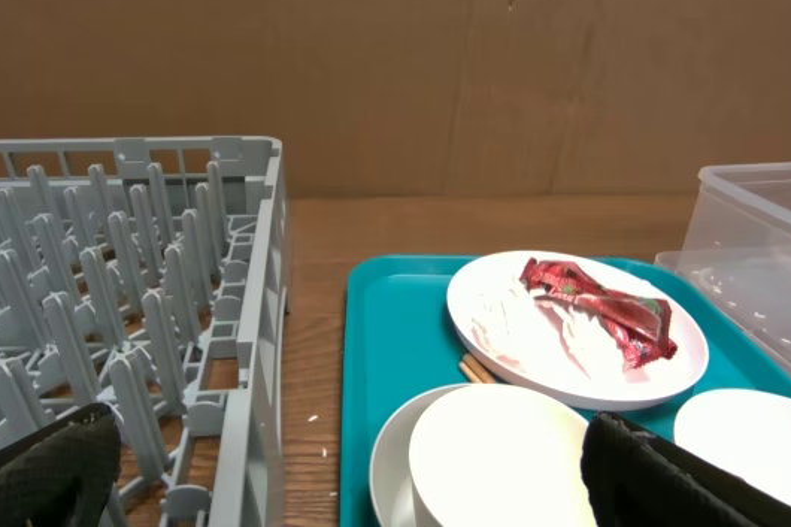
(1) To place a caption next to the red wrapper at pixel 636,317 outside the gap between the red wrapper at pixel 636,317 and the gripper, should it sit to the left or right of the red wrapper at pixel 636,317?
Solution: Right
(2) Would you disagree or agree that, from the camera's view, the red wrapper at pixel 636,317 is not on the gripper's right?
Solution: Disagree
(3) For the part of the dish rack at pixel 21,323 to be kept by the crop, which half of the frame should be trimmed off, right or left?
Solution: Right
